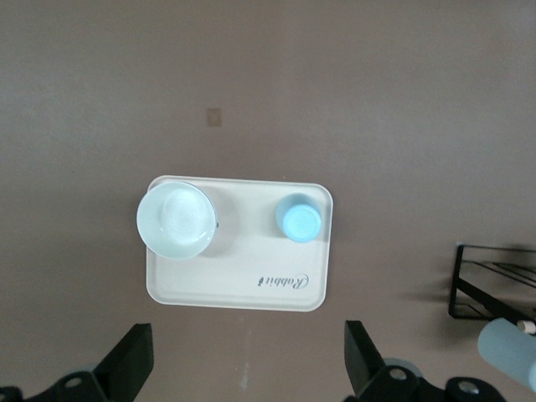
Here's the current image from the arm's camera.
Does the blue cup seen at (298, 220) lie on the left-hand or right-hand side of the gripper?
right
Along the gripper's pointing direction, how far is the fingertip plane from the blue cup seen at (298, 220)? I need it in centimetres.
29.4 cm
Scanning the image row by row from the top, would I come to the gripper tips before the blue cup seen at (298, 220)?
no
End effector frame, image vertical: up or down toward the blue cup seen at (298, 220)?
up
